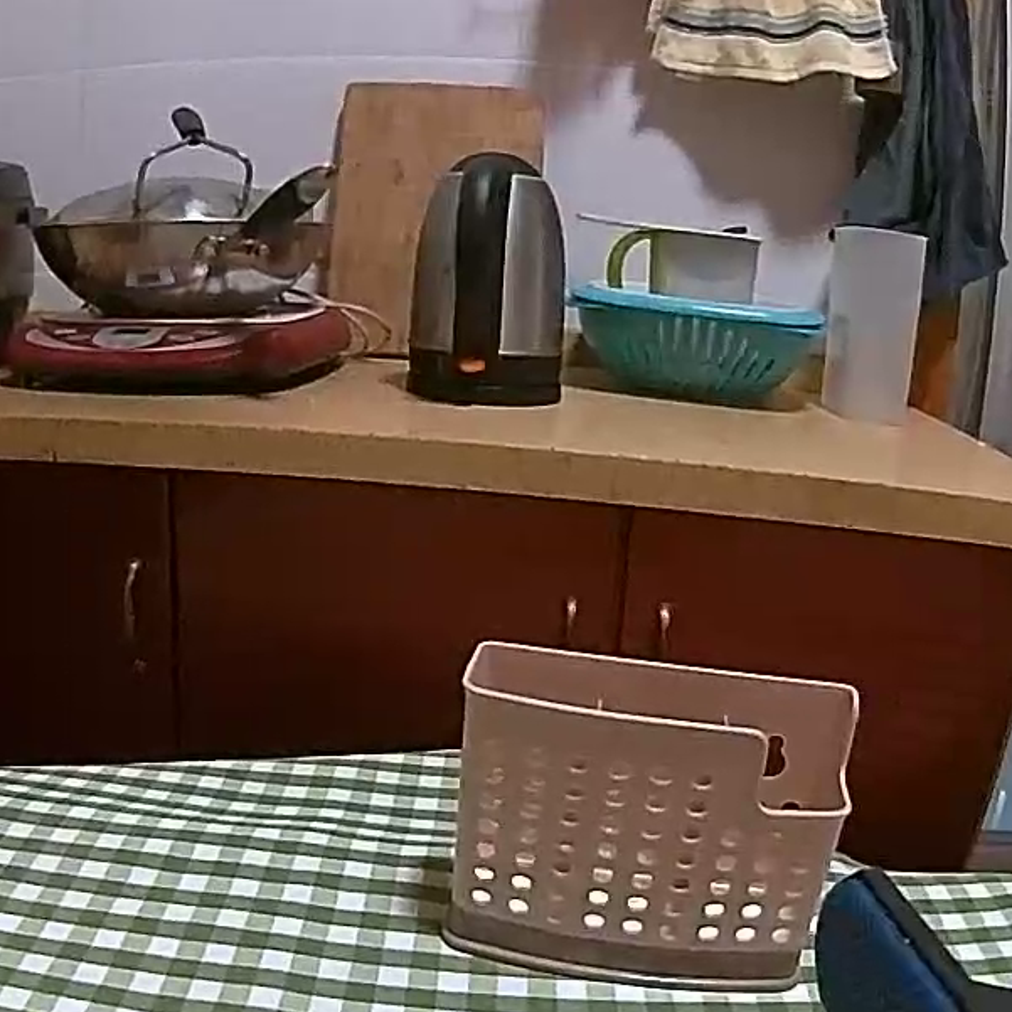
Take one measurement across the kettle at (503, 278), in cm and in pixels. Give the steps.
Actual span ≈ 14.0 cm
Edge pixels: (414, 274), (564, 282)
Span in the image = sqrt((564 - 414)^2 + (282 - 274)^2) = 150 px
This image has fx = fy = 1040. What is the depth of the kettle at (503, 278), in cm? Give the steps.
Distance = focal length * actual span / span in the image = 1040 * 14.0 / 150 = 97.1 cm
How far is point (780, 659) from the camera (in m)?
0.80
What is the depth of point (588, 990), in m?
0.47
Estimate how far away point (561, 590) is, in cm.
80.9
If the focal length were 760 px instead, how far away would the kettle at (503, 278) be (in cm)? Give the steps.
Distance = focal length * actual span / span in the image = 760 * 14.0 / 150 = 70.9 cm
